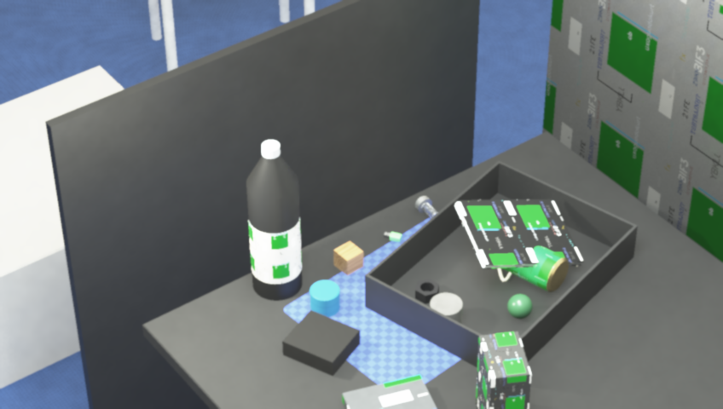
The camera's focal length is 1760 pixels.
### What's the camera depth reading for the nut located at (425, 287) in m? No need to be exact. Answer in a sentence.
The depth of the nut located at (425, 287) is 3.1 meters.

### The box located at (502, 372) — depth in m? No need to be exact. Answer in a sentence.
The range from the camera to the box located at (502, 372) is 2.7 meters.

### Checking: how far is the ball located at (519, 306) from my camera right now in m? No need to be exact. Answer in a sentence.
From the lens, the ball located at (519, 306) is about 3.0 meters away.

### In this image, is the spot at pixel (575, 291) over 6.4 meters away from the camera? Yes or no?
no

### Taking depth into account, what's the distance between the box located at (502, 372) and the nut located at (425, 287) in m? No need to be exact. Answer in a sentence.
Measured point to point, the box located at (502, 372) and the nut located at (425, 287) are 0.4 meters apart.

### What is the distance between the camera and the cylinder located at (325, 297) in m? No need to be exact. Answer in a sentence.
Judging by eye, the cylinder located at (325, 297) is 3.0 meters from the camera.

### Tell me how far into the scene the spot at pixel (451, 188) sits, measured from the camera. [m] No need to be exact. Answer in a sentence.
The z-distance from the camera to the spot at pixel (451, 188) is 3.3 meters.

